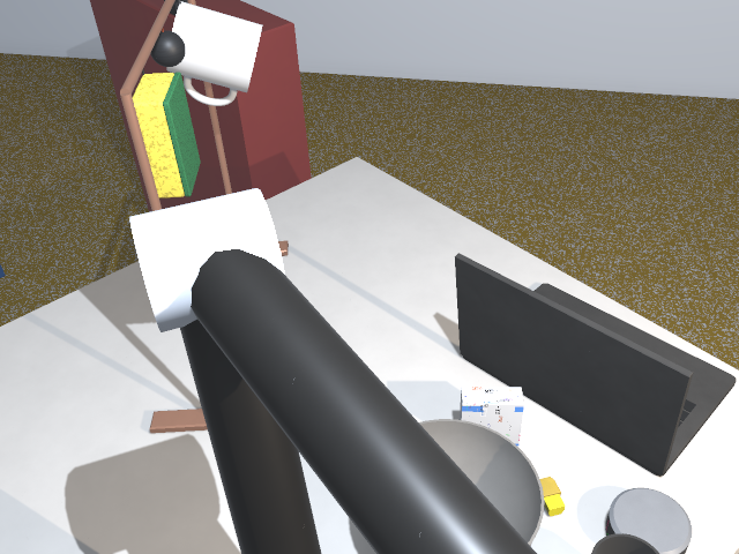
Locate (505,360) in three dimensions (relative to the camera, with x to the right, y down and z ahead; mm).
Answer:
(176, 108, 972)

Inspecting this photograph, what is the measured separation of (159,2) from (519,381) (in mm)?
1359

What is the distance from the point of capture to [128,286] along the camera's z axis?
1.21 meters

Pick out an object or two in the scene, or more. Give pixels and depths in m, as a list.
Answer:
- mug (215, 51): 0.922 m
- ball (169, 49): 0.830 m
- box (494, 409): 0.887 m
- sponge (168, 133): 0.720 m

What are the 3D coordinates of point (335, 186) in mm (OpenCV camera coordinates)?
(-64, -170, 1409)

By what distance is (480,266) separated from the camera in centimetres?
89.8

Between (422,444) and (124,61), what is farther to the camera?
(124,61)

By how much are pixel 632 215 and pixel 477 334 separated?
1.70 meters

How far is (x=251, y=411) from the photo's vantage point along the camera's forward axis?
51.9 centimetres

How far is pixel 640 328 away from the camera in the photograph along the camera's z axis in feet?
3.54

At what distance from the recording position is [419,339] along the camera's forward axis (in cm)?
108.1

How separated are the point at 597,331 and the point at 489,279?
0.477 ft

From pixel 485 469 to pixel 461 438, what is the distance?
0.147 feet

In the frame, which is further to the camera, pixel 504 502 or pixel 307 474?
pixel 307 474

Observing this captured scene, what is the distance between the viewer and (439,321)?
1110mm

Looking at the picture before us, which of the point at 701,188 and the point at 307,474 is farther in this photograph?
the point at 701,188

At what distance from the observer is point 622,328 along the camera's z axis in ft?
3.49

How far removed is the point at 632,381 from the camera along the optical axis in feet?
2.68
